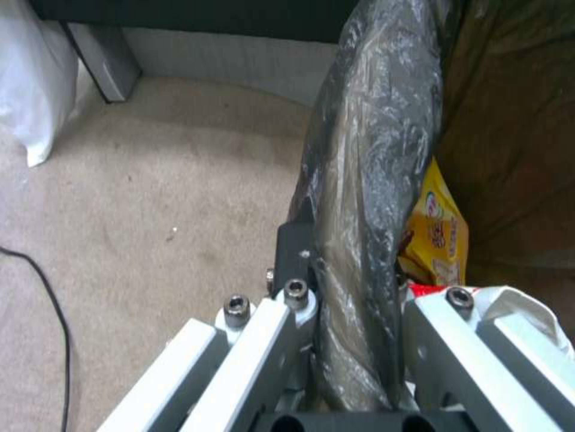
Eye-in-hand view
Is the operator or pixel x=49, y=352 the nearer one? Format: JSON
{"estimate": null}
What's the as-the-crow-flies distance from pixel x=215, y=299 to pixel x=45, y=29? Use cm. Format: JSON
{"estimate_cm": 56.3}
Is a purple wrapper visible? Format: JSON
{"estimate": false}
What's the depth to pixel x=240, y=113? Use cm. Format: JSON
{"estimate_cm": 72.0}
